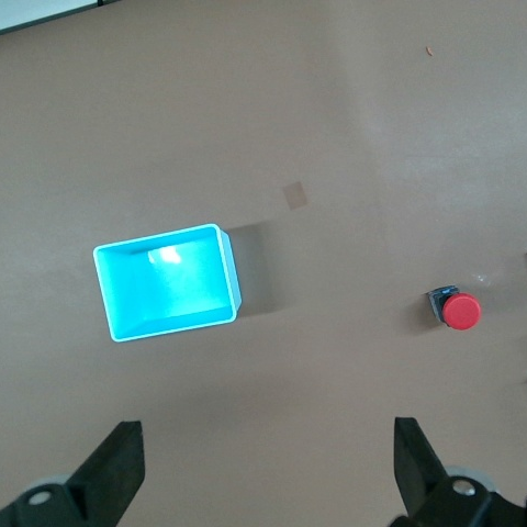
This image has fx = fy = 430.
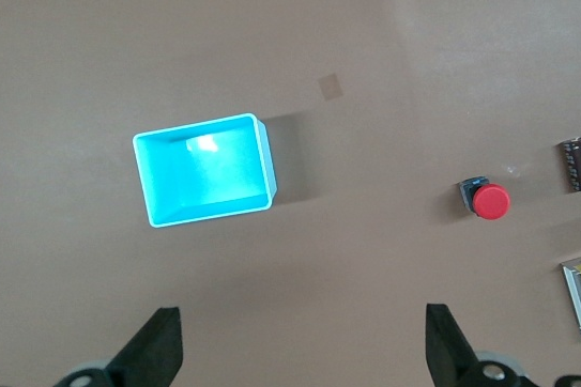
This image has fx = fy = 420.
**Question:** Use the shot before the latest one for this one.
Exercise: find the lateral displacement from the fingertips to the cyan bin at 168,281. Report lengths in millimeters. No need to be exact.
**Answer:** left: 151

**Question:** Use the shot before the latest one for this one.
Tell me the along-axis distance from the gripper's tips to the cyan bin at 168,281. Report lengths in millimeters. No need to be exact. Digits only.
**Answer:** 369

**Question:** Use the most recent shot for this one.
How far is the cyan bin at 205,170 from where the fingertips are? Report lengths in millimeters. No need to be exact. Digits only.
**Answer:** 399

